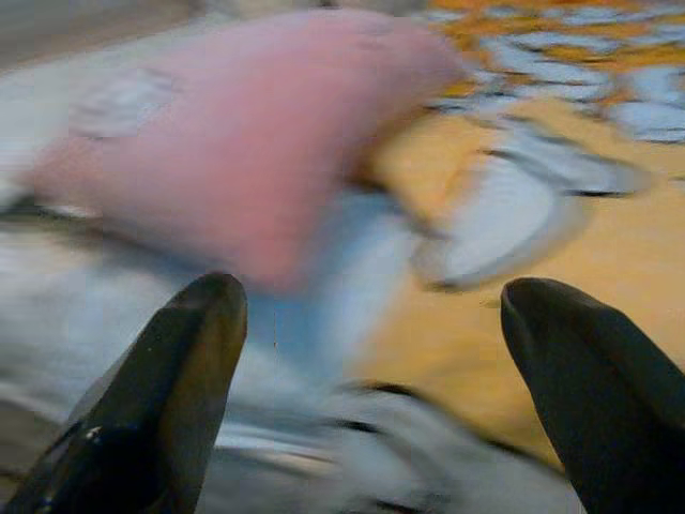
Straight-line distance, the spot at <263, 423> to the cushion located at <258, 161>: 0.184 meters.
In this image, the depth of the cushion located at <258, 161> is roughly 0.285 meters.
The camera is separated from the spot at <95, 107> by 0.358 meters.
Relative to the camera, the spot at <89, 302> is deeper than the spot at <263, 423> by 0.055 meters.
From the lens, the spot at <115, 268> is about 0.381 meters away.
